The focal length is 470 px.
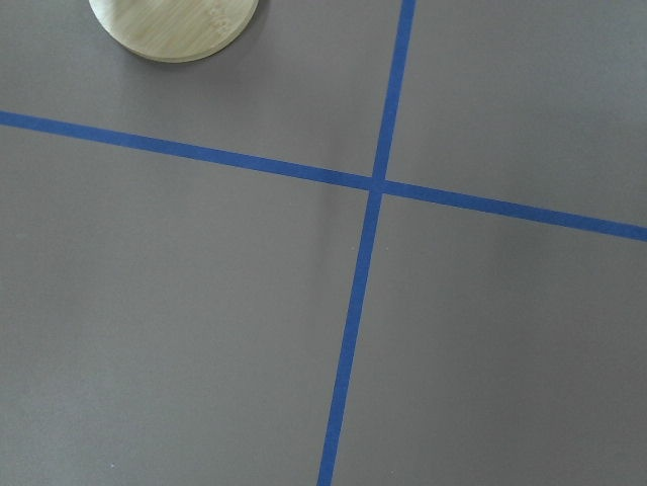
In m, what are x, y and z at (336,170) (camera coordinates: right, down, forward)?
(0.009, -0.055, 0.343)

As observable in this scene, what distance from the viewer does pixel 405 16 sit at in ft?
1.14

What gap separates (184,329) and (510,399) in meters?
0.24

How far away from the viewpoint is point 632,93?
34.3 cm

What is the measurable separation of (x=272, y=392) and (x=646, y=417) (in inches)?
10.64

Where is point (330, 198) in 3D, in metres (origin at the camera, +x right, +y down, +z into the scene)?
(0.004, -0.034, 0.342)

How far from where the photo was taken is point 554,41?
34.5 centimetres

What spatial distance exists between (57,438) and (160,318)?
0.375 ft

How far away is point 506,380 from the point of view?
338mm

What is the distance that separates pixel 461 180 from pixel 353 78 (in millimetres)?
109

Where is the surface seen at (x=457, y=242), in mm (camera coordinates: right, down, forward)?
(97, -2, 341)

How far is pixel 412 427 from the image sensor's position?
0.34m

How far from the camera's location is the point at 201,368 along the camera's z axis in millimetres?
339

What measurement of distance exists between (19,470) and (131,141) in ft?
0.82

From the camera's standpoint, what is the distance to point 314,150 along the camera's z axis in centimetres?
34.3

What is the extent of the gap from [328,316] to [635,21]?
1.031 feet

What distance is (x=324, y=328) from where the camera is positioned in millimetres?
340

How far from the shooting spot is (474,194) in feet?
1.12
